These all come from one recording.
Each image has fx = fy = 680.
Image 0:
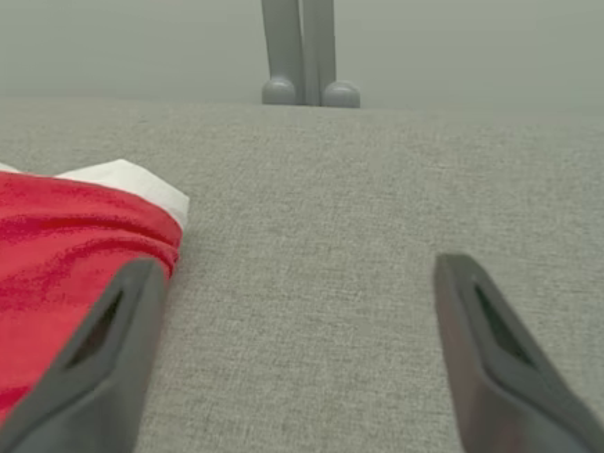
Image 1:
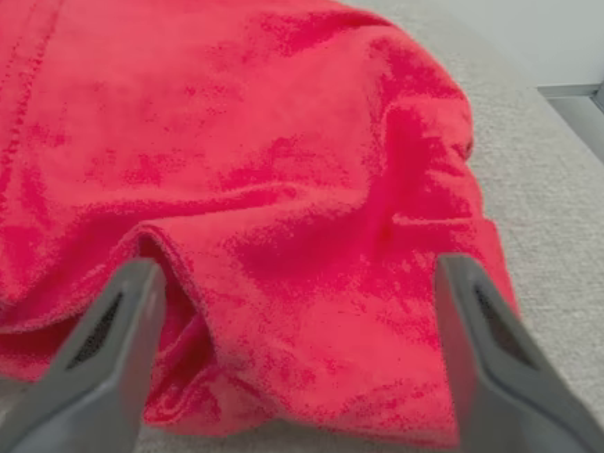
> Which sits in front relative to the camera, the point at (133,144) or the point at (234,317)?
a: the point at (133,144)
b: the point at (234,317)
b
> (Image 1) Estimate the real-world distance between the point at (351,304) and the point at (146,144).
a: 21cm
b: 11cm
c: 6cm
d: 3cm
c
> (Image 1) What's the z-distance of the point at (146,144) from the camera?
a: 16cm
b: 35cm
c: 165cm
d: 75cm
a
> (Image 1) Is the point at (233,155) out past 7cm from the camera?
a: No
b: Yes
b
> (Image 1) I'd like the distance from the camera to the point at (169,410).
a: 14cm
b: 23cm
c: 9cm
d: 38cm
a
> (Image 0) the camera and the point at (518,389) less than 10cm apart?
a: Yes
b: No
a
